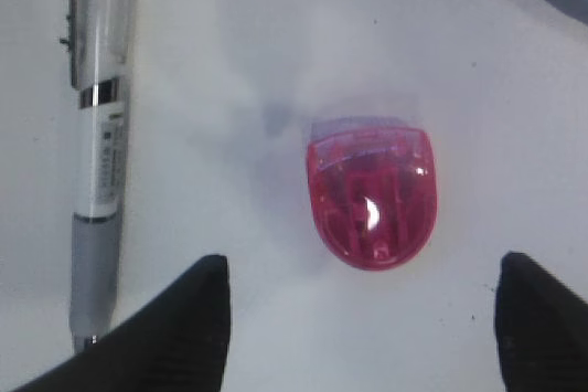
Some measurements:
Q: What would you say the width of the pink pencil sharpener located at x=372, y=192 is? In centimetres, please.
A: 3.6
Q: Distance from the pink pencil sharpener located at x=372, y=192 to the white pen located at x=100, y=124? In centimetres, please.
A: 7.8
